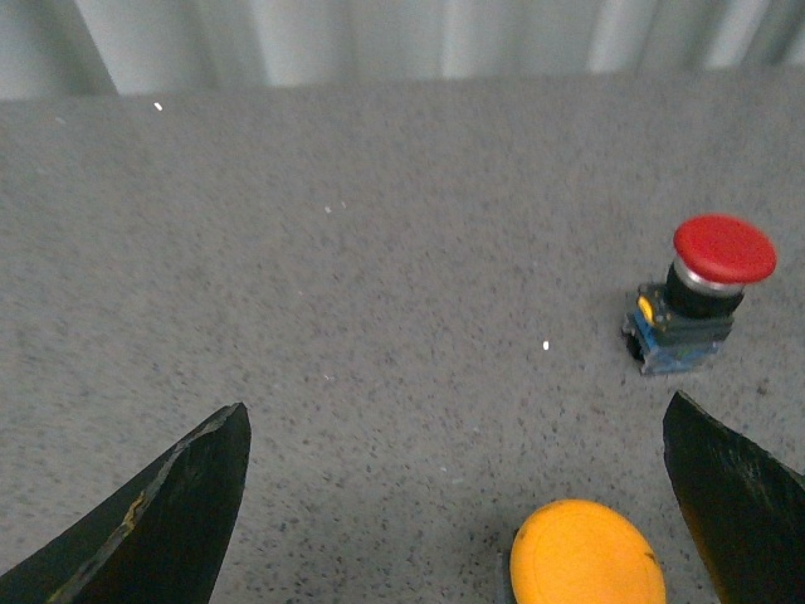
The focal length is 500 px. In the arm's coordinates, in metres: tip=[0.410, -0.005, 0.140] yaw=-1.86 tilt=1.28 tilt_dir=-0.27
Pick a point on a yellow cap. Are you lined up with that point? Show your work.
Yellow cap: pixel (576, 553)
Going straight down, the gripper lands at: (432, 585)
Gap right in the picture ≈ 0.035 m
Gap up in the picture ≈ -0.012 m, after correcting for the viewing angle (in raw pixels, the point is above the landing spot)
Picture right, in the arm's axes = (cos(yaw), sin(yaw)) = (cos(-1.86), sin(-1.86)) = (-0.285, -0.958)
Picture up, in the arm's axes = (-sin(yaw), cos(yaw)) = (0.958, -0.285)
Move = gap right × picture right + gap up × picture up = 0.035 × (-0.285, -0.958) + (-0.012) × (0.958, -0.285) = (-0.021, -0.030) m
New position = tip + move = (0.410, -0.005) + (-0.021, -0.030) = (0.389, -0.035) m
Length of the move = √((-0.021)² + (-0.030)²) = 0.037 m
Lined up (within 0.02 m)? 0.037 ≥ 0.02, so no
